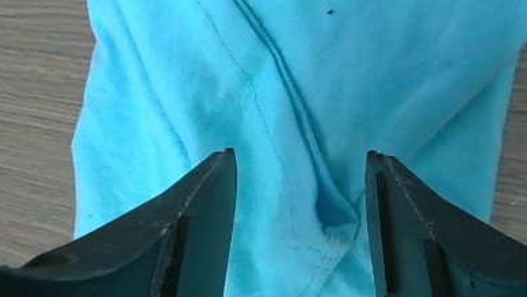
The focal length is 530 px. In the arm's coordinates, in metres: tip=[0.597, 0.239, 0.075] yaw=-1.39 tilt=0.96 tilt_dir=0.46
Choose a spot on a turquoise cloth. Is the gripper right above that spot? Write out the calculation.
Turquoise cloth: at (333, 0)
Spot straight below the gripper: (334, 157)
Error right in the picture ≈ 0.001 m
Error up in the picture ≈ 0.052 m
Picture right, in the arm's axes = (cos(yaw), sin(yaw)) = (cos(-1.39), sin(-1.39)) = (0.180, -0.984)
Picture up, in the arm's axes = (-sin(yaw), cos(yaw)) = (0.984, 0.180)
Move = error right × picture right + error up × picture up = 0.001 × (0.180, -0.984) + 0.052 × (0.984, 0.180) = (0.051, 0.008) m
Goal = tip + move = (0.597, 0.239) + (0.051, 0.008) = (0.648, 0.247) m
Length of the move = √(0.051² + 0.008²) = 0.052 m
Lined up (within 0.02 m)? 0.052 ≥ 0.02, so no
